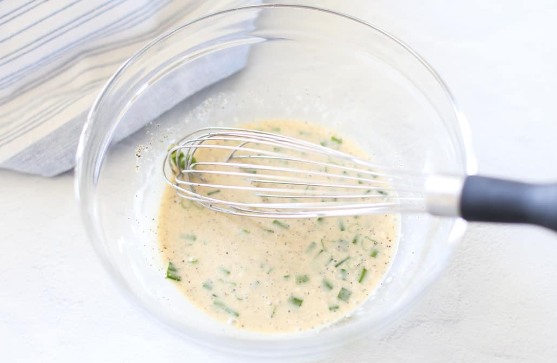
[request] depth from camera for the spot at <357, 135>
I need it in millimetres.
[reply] Approximately 556 mm
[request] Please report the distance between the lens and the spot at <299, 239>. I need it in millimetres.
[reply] Approximately 523 mm
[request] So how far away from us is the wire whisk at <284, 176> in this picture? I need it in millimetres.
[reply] Approximately 530 mm
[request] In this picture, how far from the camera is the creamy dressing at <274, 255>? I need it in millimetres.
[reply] Approximately 518 mm
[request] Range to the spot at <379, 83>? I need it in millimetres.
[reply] Approximately 541 mm
